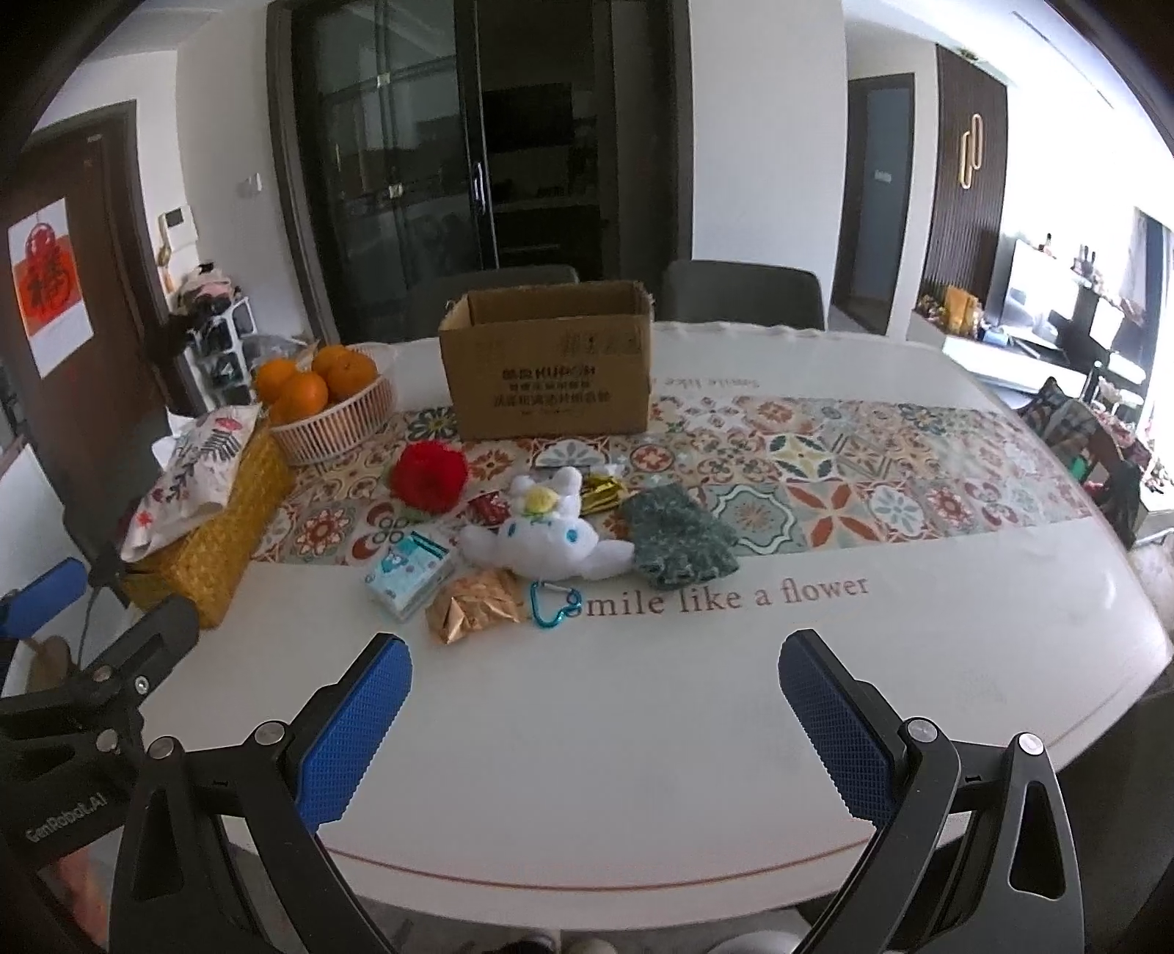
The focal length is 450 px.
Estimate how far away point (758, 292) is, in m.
0.84
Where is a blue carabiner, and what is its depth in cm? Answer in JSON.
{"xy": [572, 594], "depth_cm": 37.2}
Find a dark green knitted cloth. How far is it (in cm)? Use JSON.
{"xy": [682, 544], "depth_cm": 36.5}
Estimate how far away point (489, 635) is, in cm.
34.6
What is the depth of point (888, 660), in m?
0.30
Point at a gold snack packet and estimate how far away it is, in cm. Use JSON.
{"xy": [478, 601], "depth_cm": 33.1}
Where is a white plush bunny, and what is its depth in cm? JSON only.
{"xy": [544, 541], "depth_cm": 35.4}
